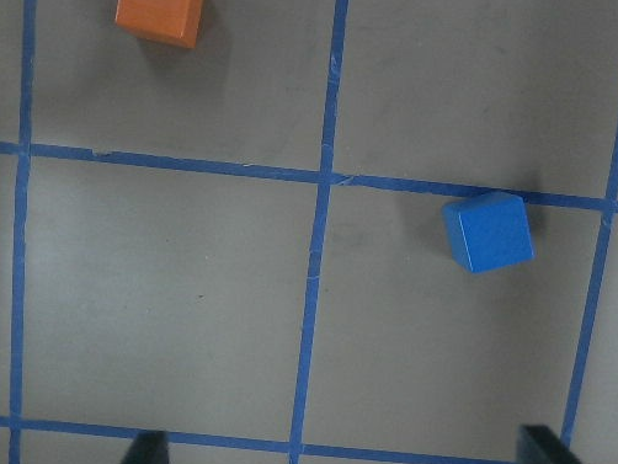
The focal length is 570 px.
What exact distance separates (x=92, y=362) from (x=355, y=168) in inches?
10.78

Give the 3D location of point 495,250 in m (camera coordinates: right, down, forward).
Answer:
(0.137, 0.014, 0.423)

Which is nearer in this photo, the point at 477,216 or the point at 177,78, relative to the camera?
the point at 477,216

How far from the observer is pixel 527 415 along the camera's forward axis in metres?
0.497

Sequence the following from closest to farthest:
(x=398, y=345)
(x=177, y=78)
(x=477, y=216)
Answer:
(x=477, y=216), (x=177, y=78), (x=398, y=345)

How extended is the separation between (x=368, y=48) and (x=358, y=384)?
277 mm

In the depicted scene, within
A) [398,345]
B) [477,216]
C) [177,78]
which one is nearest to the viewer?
[477,216]

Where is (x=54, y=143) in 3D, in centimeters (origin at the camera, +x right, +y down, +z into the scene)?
(-20.3, -7.1, 45.4)

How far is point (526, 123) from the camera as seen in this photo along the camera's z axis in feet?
1.513

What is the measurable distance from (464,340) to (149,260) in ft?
0.892

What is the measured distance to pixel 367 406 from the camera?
1.614ft

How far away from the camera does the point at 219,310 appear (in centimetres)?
47.7

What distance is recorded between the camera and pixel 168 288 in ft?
1.551

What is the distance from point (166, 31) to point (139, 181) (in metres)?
0.122

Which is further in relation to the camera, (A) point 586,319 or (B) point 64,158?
(A) point 586,319

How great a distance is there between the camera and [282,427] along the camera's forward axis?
0.493m

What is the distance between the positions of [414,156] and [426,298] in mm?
118

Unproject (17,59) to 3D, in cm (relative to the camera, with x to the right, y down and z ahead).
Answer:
(-22.8, -13.5, 44.4)

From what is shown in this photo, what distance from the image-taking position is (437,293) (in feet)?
1.572

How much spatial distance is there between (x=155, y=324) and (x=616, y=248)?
0.387 meters

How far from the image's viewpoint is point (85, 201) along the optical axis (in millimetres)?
461

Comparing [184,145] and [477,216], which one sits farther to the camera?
[184,145]

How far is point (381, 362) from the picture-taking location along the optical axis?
1.596 feet
